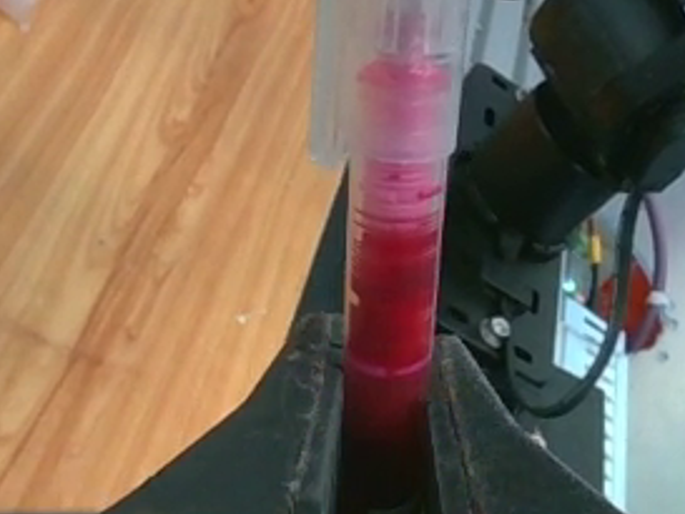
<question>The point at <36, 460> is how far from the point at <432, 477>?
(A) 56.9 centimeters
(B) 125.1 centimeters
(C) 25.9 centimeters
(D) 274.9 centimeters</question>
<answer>C</answer>
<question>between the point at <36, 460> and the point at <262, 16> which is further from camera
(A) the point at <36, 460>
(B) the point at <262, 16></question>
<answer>B</answer>
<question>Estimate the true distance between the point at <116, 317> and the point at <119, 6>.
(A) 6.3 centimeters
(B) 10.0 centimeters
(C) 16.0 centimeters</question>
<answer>C</answer>
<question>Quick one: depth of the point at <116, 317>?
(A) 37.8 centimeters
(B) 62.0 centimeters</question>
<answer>A</answer>
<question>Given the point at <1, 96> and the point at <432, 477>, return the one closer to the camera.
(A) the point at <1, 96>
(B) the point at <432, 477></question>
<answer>B</answer>
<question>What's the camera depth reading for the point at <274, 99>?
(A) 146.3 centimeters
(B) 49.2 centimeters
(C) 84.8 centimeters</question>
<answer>B</answer>
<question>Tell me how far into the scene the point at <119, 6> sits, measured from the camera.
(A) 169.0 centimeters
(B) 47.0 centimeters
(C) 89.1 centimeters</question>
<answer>B</answer>
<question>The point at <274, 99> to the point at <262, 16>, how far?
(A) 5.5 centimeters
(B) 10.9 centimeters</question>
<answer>A</answer>
